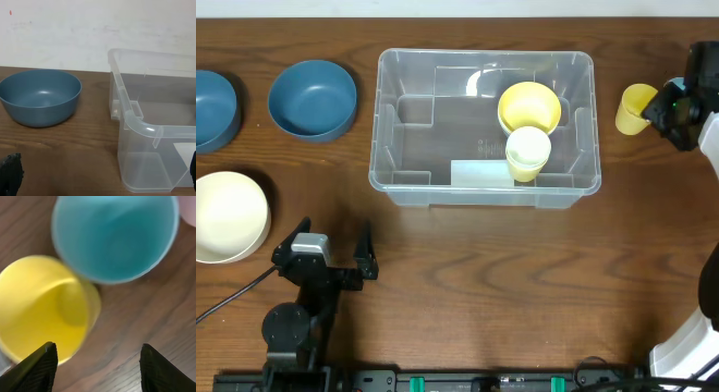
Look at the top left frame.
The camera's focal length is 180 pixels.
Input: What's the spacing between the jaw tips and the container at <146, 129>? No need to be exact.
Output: Roughly 4 inches
